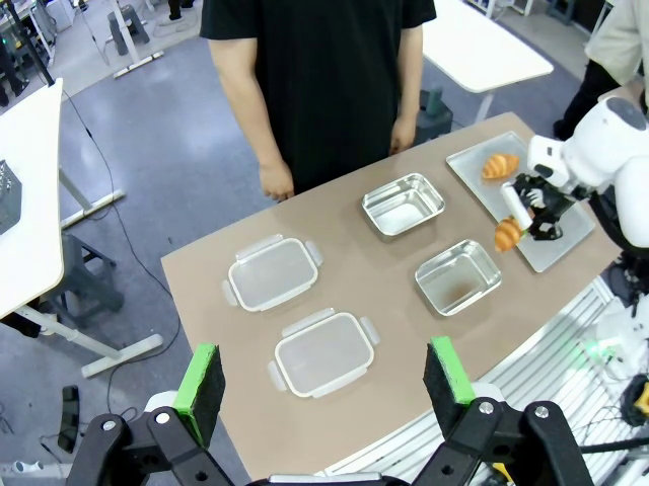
length of the tray near column 409, row 201:
17.8cm
width of the tray near column 409, row 201 in scene:
12.3cm
spatial distance the container near column 462, row 273 to the tray near column 409, row 201:
23.3cm
